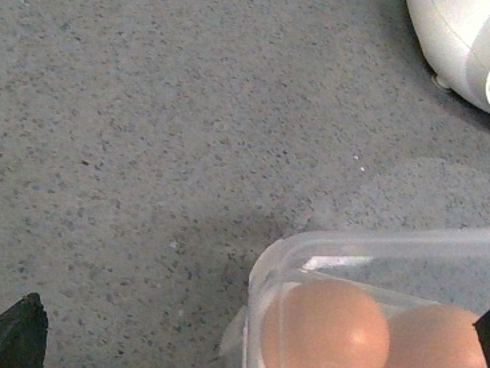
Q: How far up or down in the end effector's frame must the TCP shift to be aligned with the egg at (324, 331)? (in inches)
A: Down by 1.8 inches.
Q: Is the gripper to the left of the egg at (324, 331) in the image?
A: Yes.
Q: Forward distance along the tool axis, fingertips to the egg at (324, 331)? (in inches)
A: 1.7 inches.
